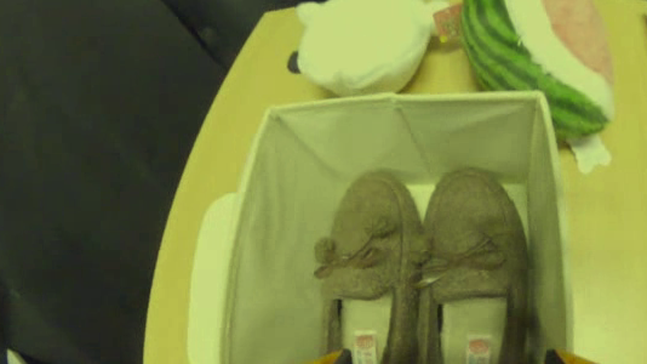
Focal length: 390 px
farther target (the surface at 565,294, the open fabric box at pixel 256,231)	open fabric box at pixel 256,231
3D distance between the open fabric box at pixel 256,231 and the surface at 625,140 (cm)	36.9
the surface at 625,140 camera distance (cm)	31.4
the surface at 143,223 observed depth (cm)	86.7
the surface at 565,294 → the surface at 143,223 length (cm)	91.1
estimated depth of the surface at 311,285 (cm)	31.5
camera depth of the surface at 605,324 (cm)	24.8
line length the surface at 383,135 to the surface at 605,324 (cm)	26.5
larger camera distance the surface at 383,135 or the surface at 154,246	surface at 154,246
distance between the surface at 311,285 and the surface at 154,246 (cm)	72.3
